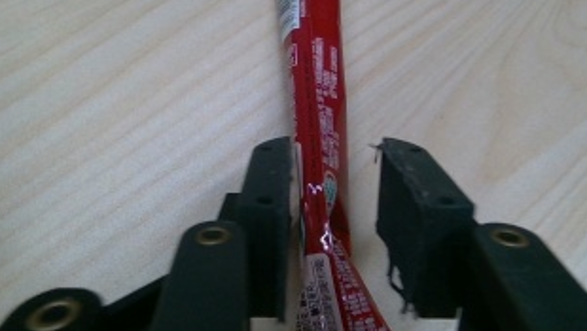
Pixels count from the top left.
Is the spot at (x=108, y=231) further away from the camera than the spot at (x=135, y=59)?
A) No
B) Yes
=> A
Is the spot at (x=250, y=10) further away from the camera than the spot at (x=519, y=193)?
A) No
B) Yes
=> B
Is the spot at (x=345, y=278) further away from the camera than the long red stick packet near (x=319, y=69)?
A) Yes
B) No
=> B
